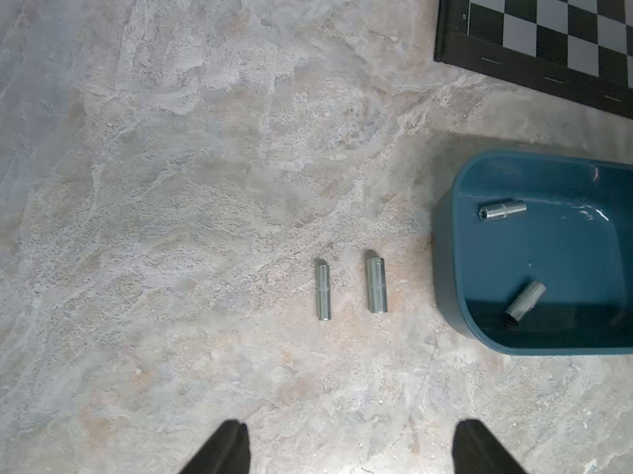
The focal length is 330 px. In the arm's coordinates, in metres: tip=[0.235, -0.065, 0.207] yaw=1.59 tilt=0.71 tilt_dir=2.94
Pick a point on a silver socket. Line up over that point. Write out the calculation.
Silver socket: pixel (374, 262)
Where the gripper would land: (308, 365)
Gap right in the picture ≈ 0.057 m
Gap up in the picture ≈ 0.085 m
Picture right, in the arm's axes = (cos(yaw), sin(yaw)) = (cos(1.59), sin(1.59)) = (-0.019, 1.000)
Picture up, in the arm's axes = (-sin(yaw), cos(yaw)) = (-1.000, -0.019)
Move = gap right × picture right + gap up × picture up = 0.057 × (-0.019, 1.000) + 0.085 × (-1.000, -0.019) = (-0.086, 0.055) m
Target = tip + move = (0.235, -0.065) + (-0.086, 0.055) = (0.149, -0.010) m
Length of the move = √((-0.086)² + 0.055²) = 0.102 m
Lined up before moving (within 0.02 m)? 0.102 ≥ 0.02, so no
